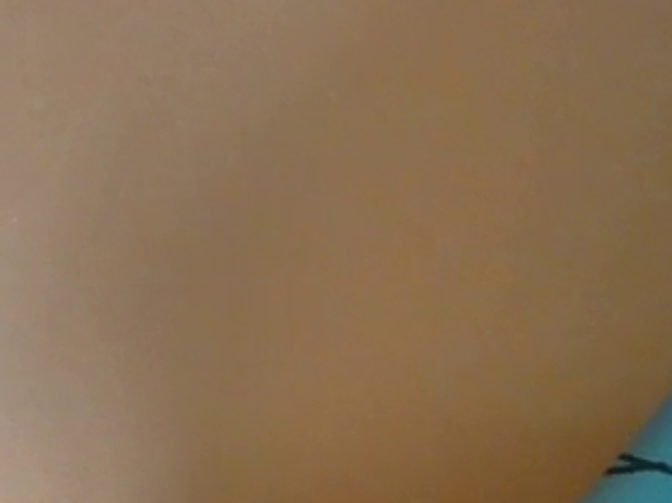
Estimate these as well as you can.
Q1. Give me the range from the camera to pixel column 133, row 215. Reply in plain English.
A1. The camera is 2.9 inches from pixel column 133, row 215.

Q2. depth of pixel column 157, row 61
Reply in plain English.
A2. Pixel column 157, row 61 sits about 2.7 inches away.

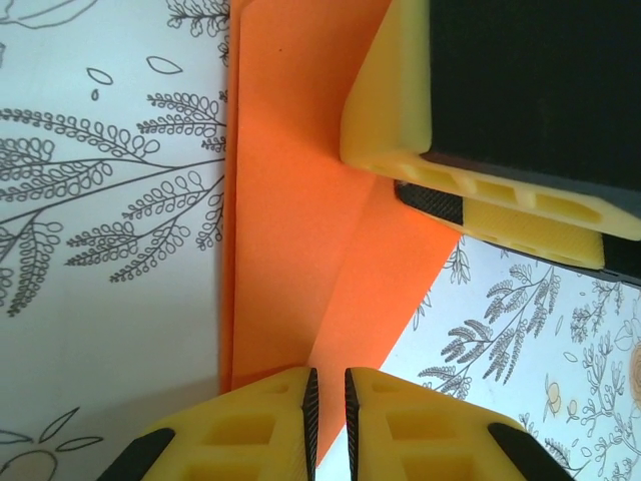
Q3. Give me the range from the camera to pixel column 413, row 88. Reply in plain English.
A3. The camera is 2.4 inches from pixel column 413, row 88.

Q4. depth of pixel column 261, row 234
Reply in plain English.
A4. Pixel column 261, row 234 sits about 3.6 inches away.

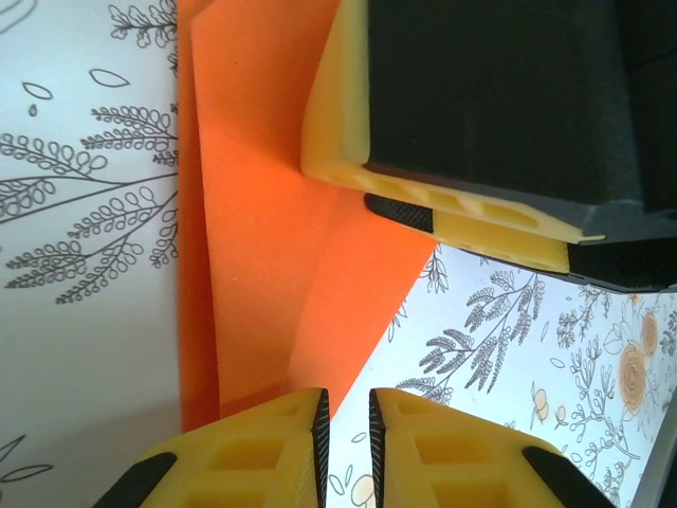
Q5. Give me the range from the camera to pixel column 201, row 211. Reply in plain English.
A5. The camera is 3.7 inches from pixel column 201, row 211.

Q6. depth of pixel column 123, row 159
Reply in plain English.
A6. Pixel column 123, row 159 sits about 3.4 inches away.

